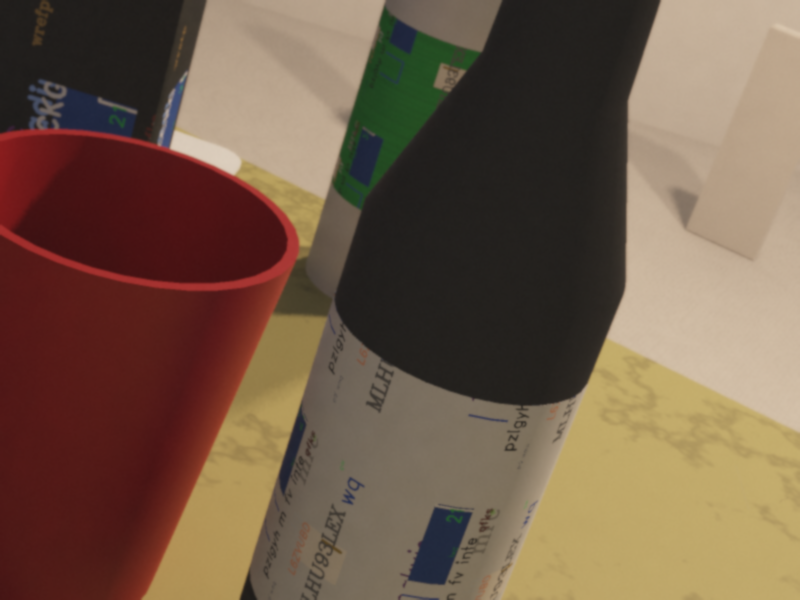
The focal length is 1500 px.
Prompt: How far into the scene is the spot at pixel (66, 297), counting from the camera, in m?
Response: That's 0.331 m.

Prompt: Estimate the distance between the camera and the spot at pixel (325, 405). Answer in m.
Response: 0.329 m or so.

Prompt: Compute the norm of the vector from the spot at pixel (744, 25) to the spot at pixel (370, 548). Answer in m.
Response: ~3.509 m

Prompt: Give the depth of the spot at pixel (495, 239) relative to the camera. Answer in m.
Response: 0.300 m from the camera.

Prompt: What's nearer the camera in this picture, the spot at pixel (370, 548) or the spot at pixel (637, 398)?
Response: The spot at pixel (370, 548).

Prompt: distance camera the spot at pixel (744, 25)
Answer in m.
Response: Around 3.657 m.

Prompt: Give the depth of the spot at pixel (240, 211) relative to the camera. Answer in m.
Response: The depth is 0.396 m.

